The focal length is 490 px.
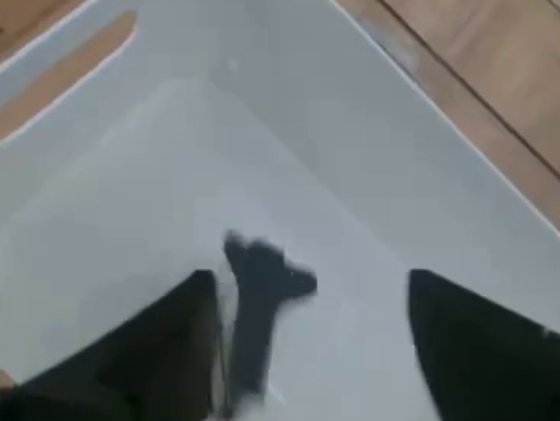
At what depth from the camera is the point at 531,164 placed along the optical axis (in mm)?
275

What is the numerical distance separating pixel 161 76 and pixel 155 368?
6.23 inches

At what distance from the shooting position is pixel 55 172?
0.613ft

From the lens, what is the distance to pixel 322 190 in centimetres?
22.6

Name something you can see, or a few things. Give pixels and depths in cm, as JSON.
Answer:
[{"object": "small dark stapler remover", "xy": [260, 304], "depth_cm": 20.2}]

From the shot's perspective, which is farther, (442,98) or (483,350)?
(442,98)

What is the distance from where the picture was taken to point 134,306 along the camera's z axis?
18.9 cm

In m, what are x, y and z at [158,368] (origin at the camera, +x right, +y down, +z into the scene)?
(-0.016, 0.021, 0.065)

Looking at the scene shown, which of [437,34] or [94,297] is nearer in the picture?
[94,297]

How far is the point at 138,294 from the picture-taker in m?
0.190

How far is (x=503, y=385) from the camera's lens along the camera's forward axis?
0.235ft

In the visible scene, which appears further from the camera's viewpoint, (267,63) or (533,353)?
(267,63)

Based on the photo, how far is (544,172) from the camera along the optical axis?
277mm

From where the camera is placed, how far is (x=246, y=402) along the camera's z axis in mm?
196

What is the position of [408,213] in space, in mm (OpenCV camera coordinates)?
(53, 1, 203)

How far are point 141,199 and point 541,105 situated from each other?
23.3 centimetres

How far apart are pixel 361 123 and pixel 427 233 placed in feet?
0.185

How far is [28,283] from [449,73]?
0.231 m
